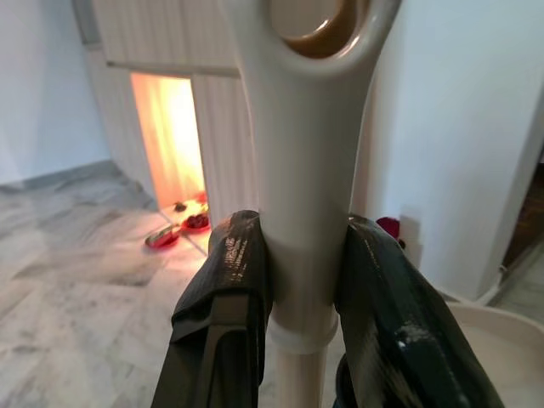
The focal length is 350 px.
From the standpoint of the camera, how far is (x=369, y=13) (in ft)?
0.189

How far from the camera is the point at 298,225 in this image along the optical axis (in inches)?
2.91

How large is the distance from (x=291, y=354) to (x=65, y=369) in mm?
1196

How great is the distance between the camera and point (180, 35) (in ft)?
3.499

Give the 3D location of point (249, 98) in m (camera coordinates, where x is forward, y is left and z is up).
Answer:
(0.066, 0.005, 0.020)

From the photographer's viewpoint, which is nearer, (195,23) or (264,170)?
(264,170)

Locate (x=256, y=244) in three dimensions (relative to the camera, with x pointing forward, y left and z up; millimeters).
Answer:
(79, 4, -9)

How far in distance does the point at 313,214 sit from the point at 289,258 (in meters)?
0.014

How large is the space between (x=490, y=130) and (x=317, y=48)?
998 mm

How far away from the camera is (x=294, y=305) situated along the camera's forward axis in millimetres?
89

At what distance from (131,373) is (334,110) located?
1145mm

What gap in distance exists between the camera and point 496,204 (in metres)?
0.917

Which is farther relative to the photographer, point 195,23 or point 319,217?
point 195,23

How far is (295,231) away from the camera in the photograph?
0.246ft

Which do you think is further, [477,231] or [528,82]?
[477,231]

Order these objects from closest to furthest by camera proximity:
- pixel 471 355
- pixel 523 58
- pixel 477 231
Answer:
1. pixel 471 355
2. pixel 523 58
3. pixel 477 231

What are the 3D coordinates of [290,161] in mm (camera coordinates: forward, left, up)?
(67, -3, 8)

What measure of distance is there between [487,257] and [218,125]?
865mm

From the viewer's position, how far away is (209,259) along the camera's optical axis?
0.075m

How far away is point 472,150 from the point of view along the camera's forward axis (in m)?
0.927

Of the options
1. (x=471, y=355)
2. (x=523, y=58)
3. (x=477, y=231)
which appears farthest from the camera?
(x=477, y=231)

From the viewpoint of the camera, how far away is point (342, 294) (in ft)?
0.273

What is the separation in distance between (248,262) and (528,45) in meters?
1.006
